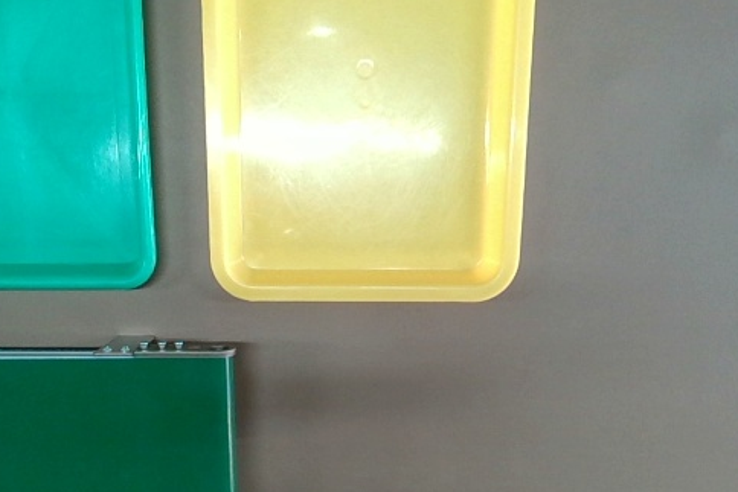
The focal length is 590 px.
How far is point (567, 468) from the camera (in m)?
0.57
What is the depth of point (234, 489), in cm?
51.1
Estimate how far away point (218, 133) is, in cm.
48.9
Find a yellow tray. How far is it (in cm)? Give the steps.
Location: (368, 70)
Opposite edges: (208, 125), (525, 125)
Size in the image = 525 - 208 = 317 px
True size: about 26.1 cm
Depth = focal length * true size / size in the image = 590 * 26.1 / 317 = 48.6 cm
